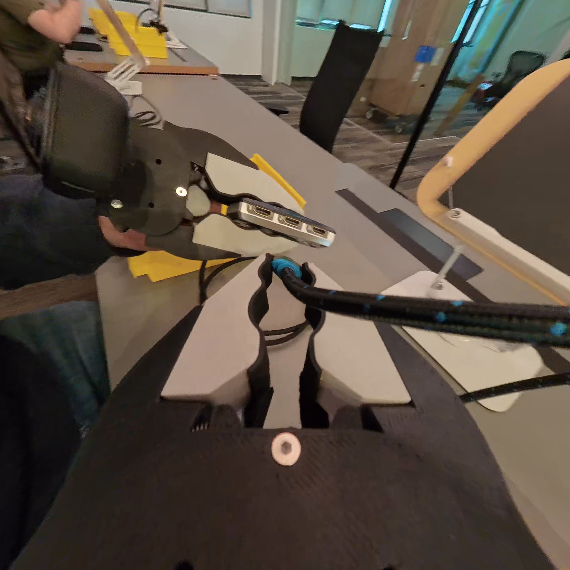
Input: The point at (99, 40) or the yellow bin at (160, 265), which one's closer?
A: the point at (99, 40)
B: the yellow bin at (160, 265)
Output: B
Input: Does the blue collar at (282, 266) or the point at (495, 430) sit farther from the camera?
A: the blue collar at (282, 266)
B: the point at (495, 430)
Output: B
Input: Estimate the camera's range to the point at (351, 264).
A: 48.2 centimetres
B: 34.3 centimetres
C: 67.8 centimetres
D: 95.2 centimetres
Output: A
